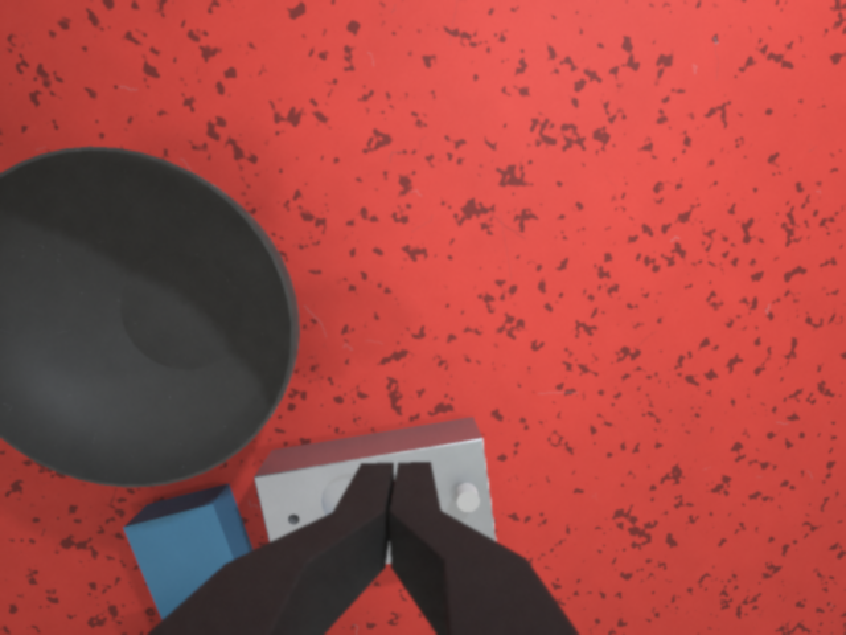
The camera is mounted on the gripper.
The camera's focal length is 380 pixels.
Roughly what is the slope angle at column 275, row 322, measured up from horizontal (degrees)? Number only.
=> 36
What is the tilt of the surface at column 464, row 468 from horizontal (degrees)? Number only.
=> 0
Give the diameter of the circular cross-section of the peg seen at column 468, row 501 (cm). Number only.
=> 1.1
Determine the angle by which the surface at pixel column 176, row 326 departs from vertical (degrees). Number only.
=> 90
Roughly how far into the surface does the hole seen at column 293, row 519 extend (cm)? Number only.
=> 0.6
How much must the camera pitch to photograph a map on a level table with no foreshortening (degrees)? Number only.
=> 9
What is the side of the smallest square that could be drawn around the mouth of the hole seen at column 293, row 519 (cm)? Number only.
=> 0.6
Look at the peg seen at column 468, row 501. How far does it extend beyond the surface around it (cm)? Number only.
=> 0.7
